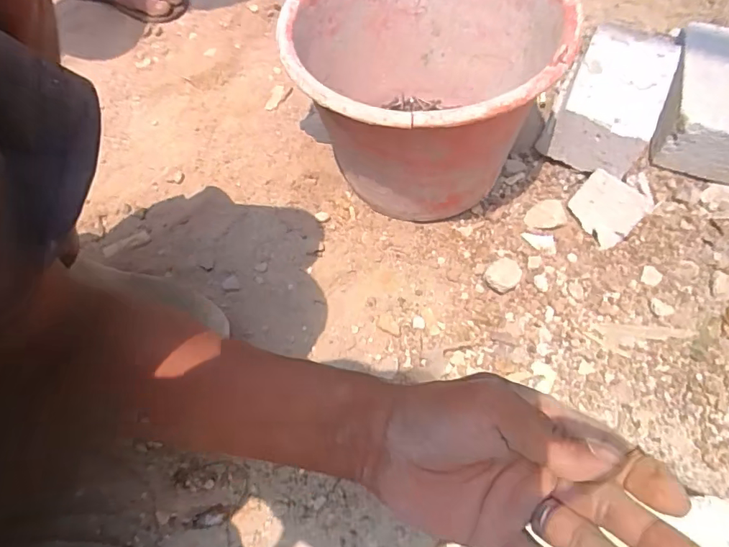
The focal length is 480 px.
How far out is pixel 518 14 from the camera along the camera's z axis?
51.9 cm

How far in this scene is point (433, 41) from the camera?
0.600 metres

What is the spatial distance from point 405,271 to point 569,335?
0.615ft

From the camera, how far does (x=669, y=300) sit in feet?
1.692

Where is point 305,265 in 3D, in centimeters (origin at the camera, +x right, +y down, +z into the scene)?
(-6.9, -1.0, 55.1)

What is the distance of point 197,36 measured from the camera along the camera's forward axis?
0.761 metres

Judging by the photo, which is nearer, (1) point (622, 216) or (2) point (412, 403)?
(2) point (412, 403)

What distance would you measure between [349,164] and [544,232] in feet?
0.793

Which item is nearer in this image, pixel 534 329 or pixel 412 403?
pixel 412 403

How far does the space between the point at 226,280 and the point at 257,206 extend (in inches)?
4.36

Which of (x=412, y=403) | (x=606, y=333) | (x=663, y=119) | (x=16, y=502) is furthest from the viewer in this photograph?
(x=663, y=119)

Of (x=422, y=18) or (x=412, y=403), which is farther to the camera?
(x=422, y=18)

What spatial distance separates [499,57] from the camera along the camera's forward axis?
0.561 m

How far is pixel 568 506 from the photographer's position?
0.762 ft

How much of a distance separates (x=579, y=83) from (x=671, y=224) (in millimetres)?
197

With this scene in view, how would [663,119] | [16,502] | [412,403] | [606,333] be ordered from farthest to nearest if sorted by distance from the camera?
[663,119]
[606,333]
[16,502]
[412,403]

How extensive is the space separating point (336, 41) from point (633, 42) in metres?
0.373

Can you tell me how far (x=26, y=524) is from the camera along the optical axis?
402 mm

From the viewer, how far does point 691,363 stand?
0.482 m

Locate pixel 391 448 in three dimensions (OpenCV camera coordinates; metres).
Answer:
(0.014, 0.090, 0.246)

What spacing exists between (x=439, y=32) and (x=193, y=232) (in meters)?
0.390

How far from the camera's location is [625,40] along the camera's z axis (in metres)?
0.598

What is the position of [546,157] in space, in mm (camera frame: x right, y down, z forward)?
(231, -148, 605)
